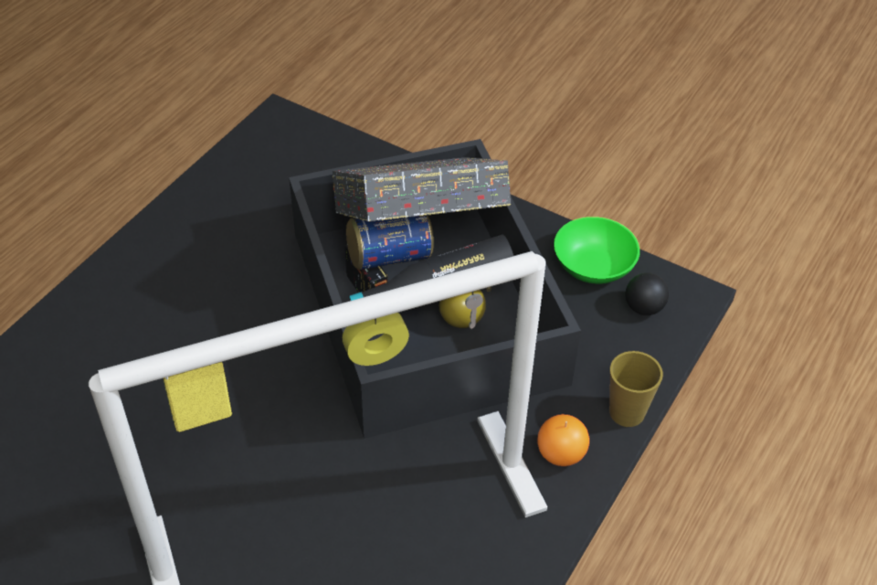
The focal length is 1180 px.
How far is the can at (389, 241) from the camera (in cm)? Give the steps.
Actual size ≈ 12.2 cm
Edges: (347, 243), (433, 240)
Apparent size = sqrt((433 - 347)^2 + (243 - 240)^2) = 86 px
Depth = focal length * actual size / apparent size = 1180 * 12.2 / 86 = 167.4 cm
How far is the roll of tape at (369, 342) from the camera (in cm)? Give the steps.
Actual size ≈ 6.8 cm
Edges: (346, 349), (407, 332)
Apparent size = sqrt((407 - 346)^2 + (349 - 332)^2) = 63 px
Depth = focal length * actual size / apparent size = 1180 * 6.8 / 63 = 127.4 cm
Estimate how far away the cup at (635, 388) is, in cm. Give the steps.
Actual size ≈ 9.9 cm
Edges: (634, 425), (636, 352)
Apparent size = sqrt((636 - 634)^2 + (425 - 352)^2) = 73 px
Depth = focal length * actual size / apparent size = 1180 * 9.9 / 73 = 160.0 cm
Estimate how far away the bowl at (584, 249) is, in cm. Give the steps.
Actual size ≈ 12.5 cm
Edges: (555, 249), (639, 249)
Apparent size = 639 - 555 = 84 px
Depth = focal length * actual size / apparent size = 1180 * 12.5 / 84 = 175.6 cm
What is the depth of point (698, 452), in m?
2.632
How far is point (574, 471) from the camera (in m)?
1.548
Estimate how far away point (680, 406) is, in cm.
271.5
